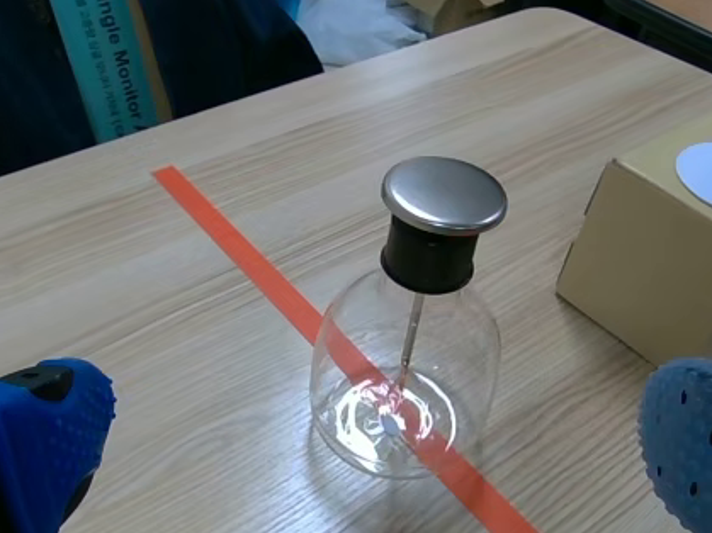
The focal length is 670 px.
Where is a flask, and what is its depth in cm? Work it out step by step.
Position in the image: (408, 345)
Endpoints: (329, 306), (496, 327)
Size in pixels = √((496 - 329)² + (327 - 306)²) = 168 px
True size ≈ 8.0 cm
Distance = focal length × true size / size in pixels = 670 × 8.0 / 168 = 31.9 cm
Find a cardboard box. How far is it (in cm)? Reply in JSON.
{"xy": [668, 270], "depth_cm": 37.0}
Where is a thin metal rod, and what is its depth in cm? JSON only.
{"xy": [418, 299], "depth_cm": 28.4}
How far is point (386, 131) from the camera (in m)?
0.571
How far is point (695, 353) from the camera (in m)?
0.383
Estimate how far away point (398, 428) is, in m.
0.325
